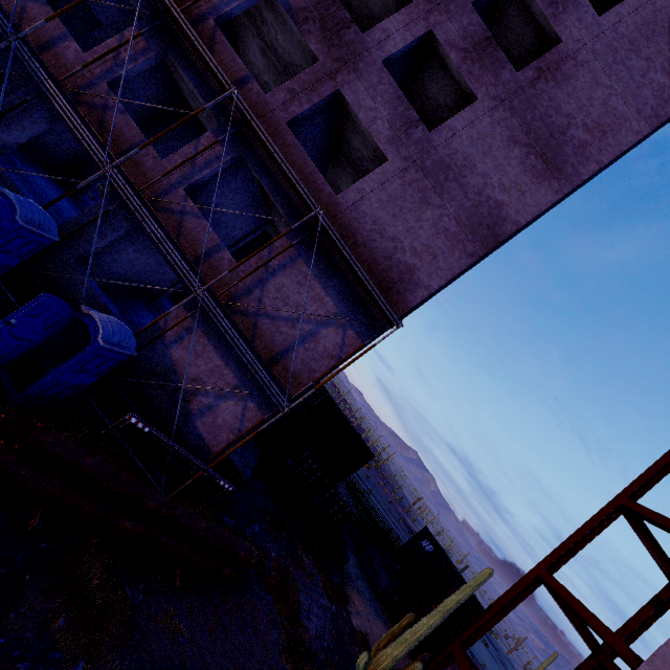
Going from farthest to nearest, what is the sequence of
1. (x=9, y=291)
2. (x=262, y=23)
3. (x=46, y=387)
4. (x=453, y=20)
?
(x=262, y=23) > (x=453, y=20) > (x=9, y=291) > (x=46, y=387)

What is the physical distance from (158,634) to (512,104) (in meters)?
18.1

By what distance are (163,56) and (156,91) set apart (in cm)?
775

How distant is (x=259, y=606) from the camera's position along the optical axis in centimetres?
988

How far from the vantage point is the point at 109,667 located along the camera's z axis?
5504mm

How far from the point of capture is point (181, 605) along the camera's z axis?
7633mm

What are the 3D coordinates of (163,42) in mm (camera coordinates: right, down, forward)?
(-5489, -9383, 10742)

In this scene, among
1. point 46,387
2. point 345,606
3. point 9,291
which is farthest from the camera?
point 345,606

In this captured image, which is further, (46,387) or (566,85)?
(566,85)

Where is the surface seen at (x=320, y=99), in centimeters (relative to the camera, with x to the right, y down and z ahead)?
(-47, -788, 1123)

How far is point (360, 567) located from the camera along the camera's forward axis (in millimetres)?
21156

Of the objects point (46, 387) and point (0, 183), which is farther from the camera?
point (0, 183)

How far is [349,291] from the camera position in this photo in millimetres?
11219

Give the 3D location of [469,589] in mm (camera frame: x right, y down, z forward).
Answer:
(4138, 7841, 10305)

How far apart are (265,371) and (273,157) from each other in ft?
21.3

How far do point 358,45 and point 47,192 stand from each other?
1454 centimetres

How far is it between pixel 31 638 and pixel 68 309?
5732mm

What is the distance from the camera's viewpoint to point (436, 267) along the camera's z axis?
11547mm

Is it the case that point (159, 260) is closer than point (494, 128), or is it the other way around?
point (494, 128)

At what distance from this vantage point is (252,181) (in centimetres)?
1397

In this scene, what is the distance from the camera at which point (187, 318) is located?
35.0ft

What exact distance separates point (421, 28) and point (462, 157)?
4.66 metres

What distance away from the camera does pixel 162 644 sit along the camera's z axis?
21.7 feet
